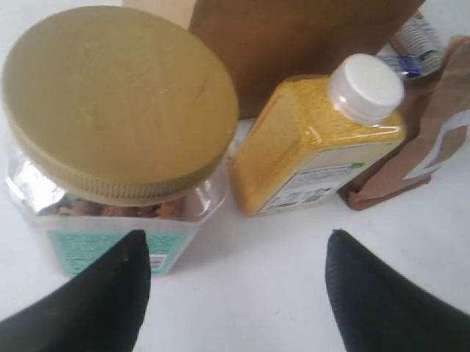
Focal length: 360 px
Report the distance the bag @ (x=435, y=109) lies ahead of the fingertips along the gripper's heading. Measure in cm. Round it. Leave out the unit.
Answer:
15
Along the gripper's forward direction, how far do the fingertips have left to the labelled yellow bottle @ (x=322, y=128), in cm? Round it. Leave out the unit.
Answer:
10
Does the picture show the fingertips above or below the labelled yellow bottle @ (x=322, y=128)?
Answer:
below
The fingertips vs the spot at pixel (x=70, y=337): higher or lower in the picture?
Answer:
higher
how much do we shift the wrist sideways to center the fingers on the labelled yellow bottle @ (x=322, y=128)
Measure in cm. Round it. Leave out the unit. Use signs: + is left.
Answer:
-5
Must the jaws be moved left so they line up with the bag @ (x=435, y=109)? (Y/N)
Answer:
N
